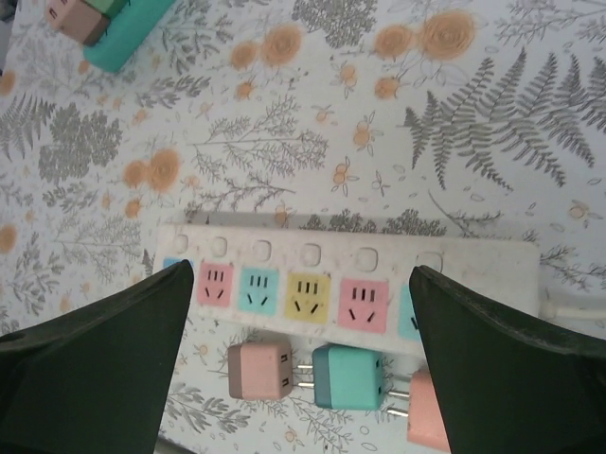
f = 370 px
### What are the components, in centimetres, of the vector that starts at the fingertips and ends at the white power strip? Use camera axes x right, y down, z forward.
(3.4, 0.5, 11.1)

